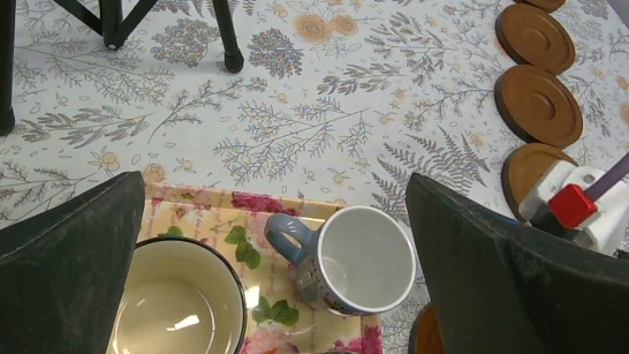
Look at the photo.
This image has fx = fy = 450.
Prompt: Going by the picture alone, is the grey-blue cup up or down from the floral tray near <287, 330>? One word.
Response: Up

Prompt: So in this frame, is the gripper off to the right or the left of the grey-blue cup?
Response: Left

